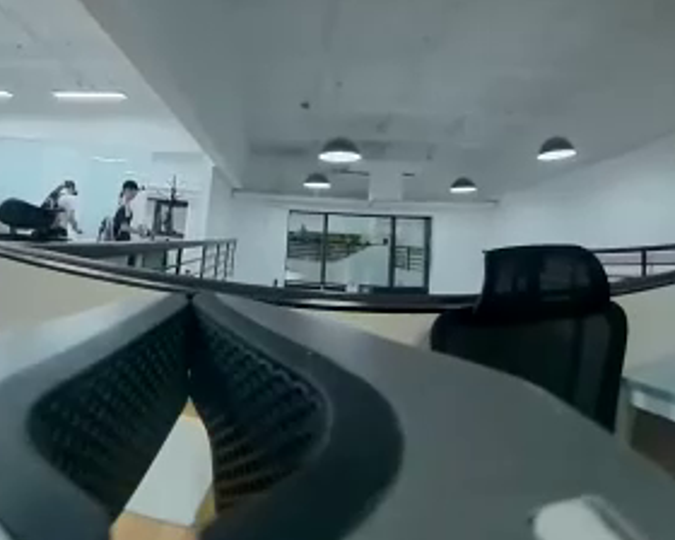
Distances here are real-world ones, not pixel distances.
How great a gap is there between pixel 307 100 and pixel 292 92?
0.334 meters

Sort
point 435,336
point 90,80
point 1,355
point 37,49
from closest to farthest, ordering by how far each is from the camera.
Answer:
point 1,355 → point 435,336 → point 37,49 → point 90,80

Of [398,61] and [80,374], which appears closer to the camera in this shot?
[80,374]

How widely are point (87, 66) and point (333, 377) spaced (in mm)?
5987

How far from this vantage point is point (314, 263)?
22.438ft

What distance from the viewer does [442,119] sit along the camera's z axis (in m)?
6.369

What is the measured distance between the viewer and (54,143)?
4276 mm

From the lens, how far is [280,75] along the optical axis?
4628mm

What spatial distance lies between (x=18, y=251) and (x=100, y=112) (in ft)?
16.547

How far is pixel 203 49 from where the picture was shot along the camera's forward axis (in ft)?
8.464

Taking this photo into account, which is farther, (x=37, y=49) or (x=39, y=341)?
(x=37, y=49)

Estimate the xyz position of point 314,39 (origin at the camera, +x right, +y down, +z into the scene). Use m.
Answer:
(-0.112, -2.639, 3.793)

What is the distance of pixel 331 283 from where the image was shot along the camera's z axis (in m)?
6.912

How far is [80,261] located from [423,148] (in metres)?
7.054

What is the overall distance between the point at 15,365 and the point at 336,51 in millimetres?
4836

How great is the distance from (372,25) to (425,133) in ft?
11.680

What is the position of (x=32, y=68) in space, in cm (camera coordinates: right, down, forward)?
(-469.1, -286.8, 371.8)

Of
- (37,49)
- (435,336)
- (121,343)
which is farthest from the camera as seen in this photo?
(37,49)

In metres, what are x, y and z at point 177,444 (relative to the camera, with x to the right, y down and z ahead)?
(-0.258, 0.334, 0.648)

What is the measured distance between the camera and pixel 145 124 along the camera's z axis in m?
4.729

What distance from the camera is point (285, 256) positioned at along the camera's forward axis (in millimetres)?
6732

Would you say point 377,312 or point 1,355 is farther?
point 377,312

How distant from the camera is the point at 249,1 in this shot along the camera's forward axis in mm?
2959
